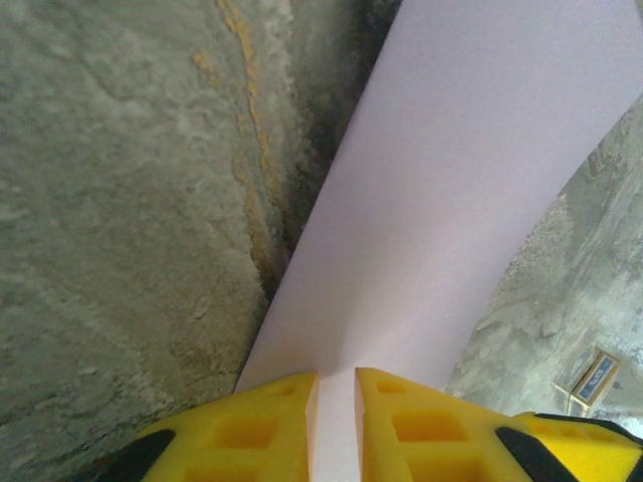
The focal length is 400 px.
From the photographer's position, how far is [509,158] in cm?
10.5

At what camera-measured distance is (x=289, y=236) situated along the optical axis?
6.8 cm

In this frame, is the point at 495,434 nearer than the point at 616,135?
Yes

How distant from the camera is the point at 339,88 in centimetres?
6.1

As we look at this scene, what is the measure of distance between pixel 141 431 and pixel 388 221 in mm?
59

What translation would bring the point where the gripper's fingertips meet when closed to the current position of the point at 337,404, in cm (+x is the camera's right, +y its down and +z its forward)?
(0.1, 0.8, 1.1)

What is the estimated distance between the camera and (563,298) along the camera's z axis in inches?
8.11

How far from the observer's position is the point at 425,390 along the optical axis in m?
0.077

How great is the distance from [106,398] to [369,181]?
5.6 centimetres

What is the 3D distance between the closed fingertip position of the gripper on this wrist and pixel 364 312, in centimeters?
2.0

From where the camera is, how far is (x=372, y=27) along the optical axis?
60 millimetres

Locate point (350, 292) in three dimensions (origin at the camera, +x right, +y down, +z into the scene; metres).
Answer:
(0.005, 0.011, 0.086)

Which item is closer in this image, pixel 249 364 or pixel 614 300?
pixel 249 364

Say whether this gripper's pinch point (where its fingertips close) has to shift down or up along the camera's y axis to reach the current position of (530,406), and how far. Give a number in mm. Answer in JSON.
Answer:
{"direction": "down", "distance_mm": 85}

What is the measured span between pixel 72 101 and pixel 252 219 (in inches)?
1.11

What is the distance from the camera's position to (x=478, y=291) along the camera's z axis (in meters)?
0.131

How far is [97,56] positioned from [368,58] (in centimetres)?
3.9

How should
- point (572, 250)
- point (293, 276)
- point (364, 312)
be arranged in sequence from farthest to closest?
point (572, 250) > point (364, 312) > point (293, 276)

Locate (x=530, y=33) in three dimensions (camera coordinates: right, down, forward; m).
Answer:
(0.046, -0.046, 0.087)

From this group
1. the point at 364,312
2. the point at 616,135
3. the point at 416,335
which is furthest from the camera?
the point at 616,135

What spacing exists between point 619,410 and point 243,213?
0.716 metres

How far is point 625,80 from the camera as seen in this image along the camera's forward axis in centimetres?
13.2

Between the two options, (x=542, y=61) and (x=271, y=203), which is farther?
(x=542, y=61)

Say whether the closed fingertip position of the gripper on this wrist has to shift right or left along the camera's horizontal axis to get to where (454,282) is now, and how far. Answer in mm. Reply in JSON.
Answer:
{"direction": "right", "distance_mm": 37}

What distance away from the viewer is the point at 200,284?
0.200 feet

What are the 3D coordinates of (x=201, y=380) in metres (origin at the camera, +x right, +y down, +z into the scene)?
(-0.022, 0.025, 0.070)
